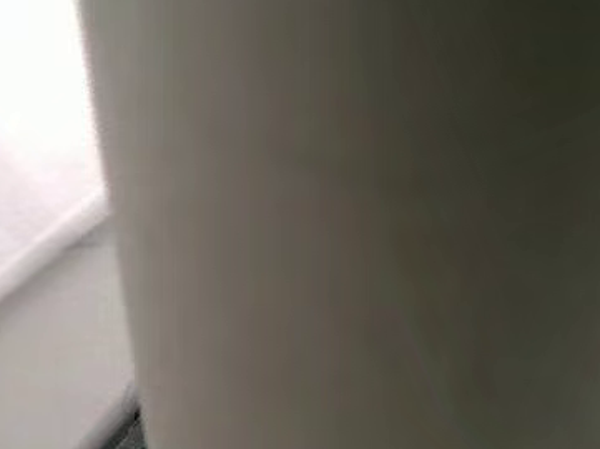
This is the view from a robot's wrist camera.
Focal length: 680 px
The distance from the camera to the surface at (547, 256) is 1.6 in.
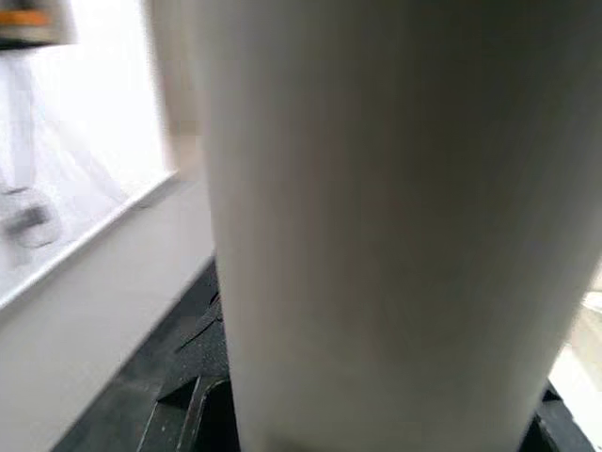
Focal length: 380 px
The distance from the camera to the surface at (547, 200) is 1.7 in.
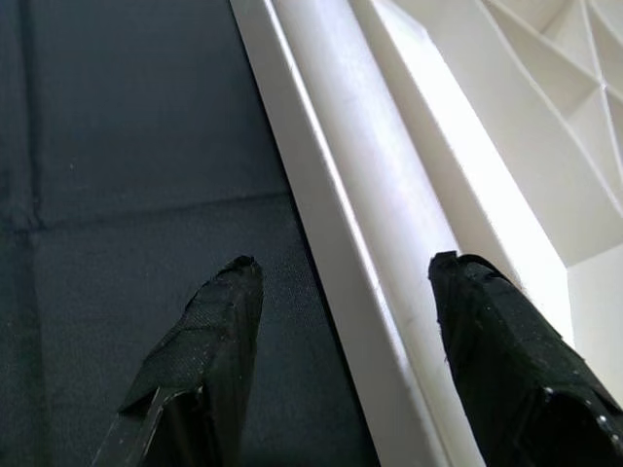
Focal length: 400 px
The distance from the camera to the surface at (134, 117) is 6.9 in.
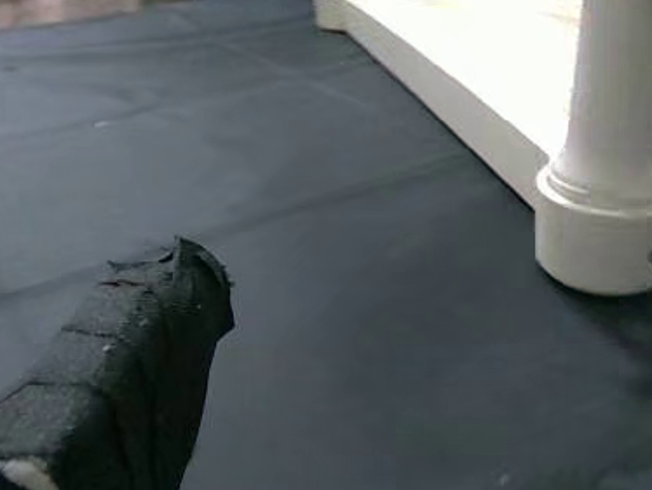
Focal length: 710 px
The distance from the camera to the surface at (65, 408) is 2.7 in.
